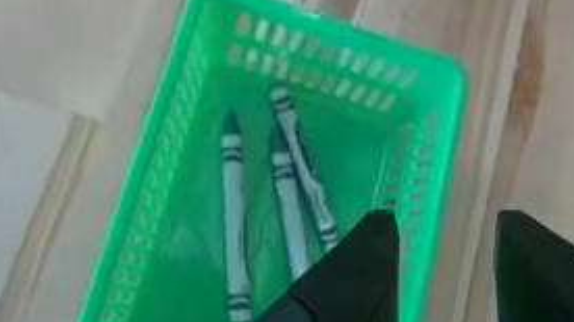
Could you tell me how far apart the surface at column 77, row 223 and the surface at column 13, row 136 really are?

About 4.4 cm apart.

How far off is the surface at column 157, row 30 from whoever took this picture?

Approximately 30.9 cm.

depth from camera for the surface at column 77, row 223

Maybe 29.0 cm.

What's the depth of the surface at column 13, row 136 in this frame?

Looks like 29.2 cm.

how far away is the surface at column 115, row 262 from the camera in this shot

Somewhere near 23.5 cm.

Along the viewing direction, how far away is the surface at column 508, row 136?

Close to 32.7 cm.

